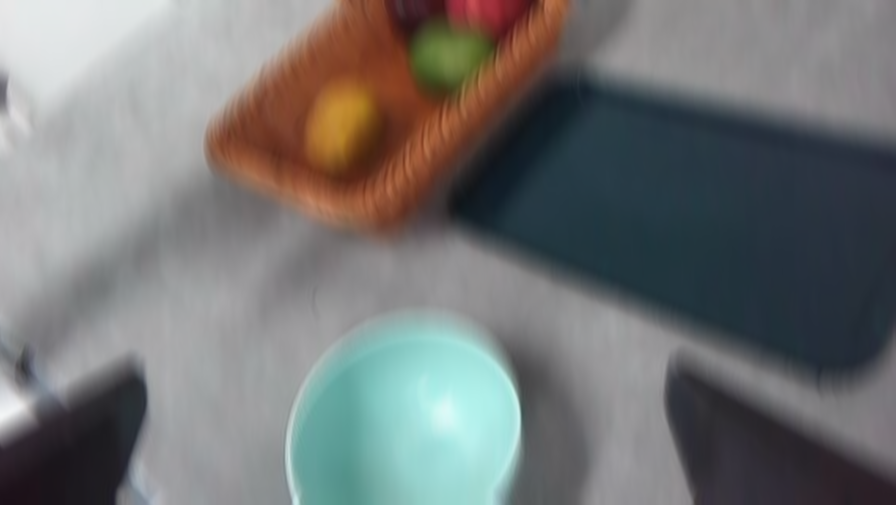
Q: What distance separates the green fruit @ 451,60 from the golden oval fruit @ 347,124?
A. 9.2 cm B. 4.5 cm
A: A
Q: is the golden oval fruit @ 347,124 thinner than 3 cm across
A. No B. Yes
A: A
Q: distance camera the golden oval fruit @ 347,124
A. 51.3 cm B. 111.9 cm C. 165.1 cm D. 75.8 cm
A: A
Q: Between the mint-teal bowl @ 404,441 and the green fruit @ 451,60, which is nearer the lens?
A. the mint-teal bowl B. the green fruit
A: A
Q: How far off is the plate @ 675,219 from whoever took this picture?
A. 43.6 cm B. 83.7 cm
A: A
